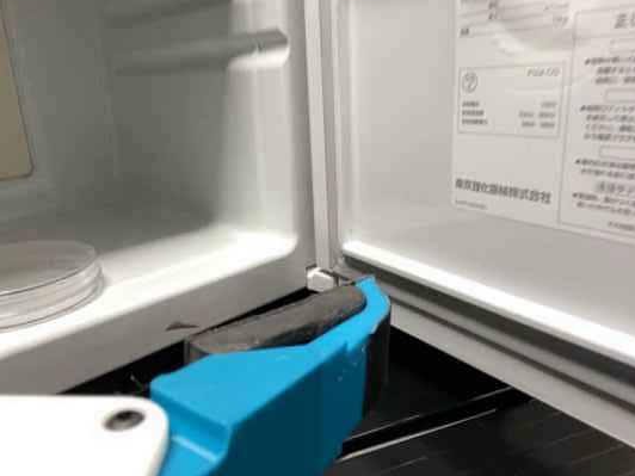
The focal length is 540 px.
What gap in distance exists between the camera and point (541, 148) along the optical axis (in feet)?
0.71

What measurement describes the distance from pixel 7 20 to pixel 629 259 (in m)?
0.53

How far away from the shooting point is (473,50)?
23.0 cm

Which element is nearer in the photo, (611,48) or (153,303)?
(611,48)

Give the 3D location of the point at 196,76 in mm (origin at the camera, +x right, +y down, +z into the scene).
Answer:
(-98, -130, 430)

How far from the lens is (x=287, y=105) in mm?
350

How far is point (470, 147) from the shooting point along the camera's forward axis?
0.24 metres

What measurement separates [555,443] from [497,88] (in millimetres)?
179

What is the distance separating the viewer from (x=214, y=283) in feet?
1.13

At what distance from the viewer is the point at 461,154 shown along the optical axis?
25.1cm

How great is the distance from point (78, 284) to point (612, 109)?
0.27m

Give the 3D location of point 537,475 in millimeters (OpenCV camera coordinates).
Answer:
(103, 111, 259)

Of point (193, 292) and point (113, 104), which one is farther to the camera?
point (113, 104)

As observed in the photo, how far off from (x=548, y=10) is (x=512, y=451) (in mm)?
205

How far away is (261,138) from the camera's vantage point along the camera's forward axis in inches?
14.98

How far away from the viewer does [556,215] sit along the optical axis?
21.7cm

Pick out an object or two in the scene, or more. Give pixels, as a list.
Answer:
- clear petri dish (18, 279)

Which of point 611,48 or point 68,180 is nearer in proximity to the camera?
point 611,48
